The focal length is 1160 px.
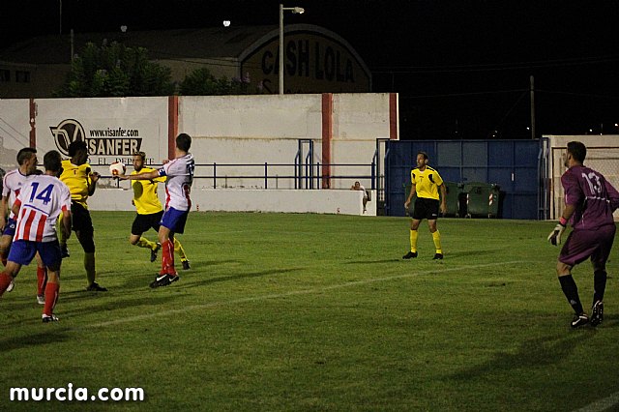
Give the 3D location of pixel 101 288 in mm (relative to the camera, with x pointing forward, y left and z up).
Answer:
(15234, 2736, -1086)

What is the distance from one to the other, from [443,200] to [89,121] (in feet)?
94.7

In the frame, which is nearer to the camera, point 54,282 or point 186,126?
point 54,282

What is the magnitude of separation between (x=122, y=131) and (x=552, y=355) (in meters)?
38.3

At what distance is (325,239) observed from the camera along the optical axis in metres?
26.1

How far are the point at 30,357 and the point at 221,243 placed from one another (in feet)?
48.0

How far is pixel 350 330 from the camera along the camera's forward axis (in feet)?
38.2

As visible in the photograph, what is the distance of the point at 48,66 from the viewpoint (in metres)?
70.9

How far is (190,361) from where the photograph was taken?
9.84m

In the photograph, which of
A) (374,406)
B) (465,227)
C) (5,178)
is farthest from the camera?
(465,227)

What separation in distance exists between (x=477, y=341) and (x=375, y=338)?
3.19 ft

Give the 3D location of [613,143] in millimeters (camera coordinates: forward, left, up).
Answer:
(38344, -10050, 2061)

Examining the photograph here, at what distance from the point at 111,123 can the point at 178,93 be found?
457 inches

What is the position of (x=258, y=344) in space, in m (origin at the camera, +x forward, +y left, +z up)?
(10.73, 0.47, -1.28)

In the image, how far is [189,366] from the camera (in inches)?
379

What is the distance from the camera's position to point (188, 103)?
1801 inches

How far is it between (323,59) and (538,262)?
52156 millimetres

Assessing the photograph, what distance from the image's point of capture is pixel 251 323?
477 inches

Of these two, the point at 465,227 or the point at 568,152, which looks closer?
the point at 568,152

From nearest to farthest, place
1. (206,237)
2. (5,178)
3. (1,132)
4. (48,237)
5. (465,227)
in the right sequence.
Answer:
(48,237)
(5,178)
(206,237)
(465,227)
(1,132)

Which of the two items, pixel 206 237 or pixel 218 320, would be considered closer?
pixel 218 320

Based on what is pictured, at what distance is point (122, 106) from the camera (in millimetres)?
47156

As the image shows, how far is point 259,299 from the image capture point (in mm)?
14328
